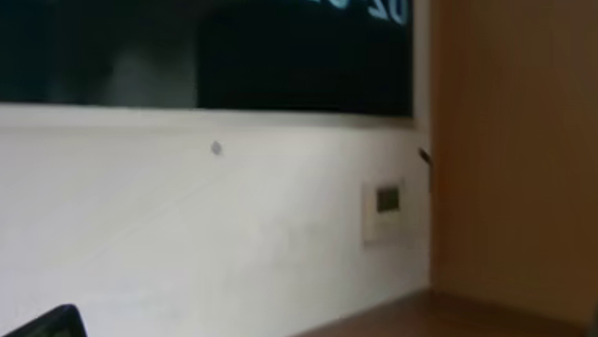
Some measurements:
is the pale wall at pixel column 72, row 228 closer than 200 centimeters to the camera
Yes

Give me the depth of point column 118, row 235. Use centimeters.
Approx. 68.2 centimeters

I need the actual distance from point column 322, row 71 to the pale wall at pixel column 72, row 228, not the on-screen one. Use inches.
Approx. 19.4 inches

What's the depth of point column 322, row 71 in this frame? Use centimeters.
Approx. 92.6 centimeters

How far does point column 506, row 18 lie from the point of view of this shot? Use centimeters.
Approx. 99.1 centimeters

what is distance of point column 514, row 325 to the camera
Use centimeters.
Approx. 91.7 centimeters

